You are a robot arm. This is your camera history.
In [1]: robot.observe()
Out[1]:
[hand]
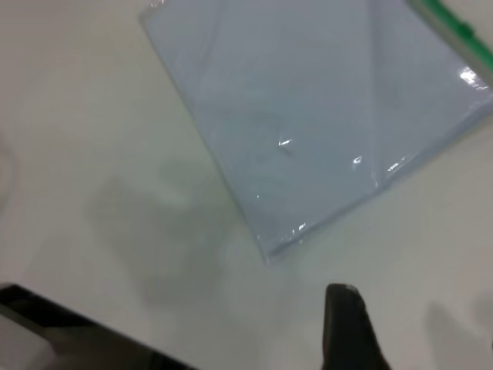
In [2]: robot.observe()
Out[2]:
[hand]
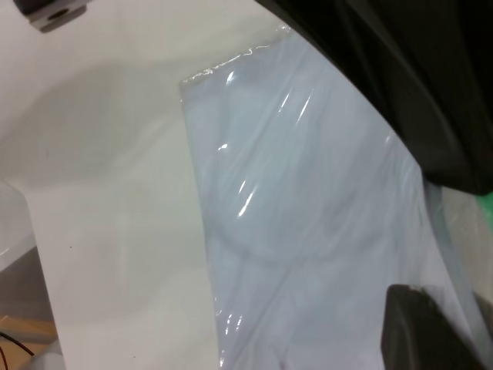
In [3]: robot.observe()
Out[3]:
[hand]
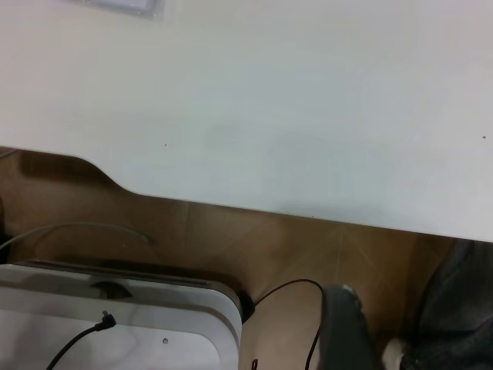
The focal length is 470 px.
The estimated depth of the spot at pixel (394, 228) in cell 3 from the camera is 41 centimetres.
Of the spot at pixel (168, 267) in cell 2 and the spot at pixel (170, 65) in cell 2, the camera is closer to the spot at pixel (168, 267) in cell 2.
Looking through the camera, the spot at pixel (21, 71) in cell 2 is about 50 centimetres away.
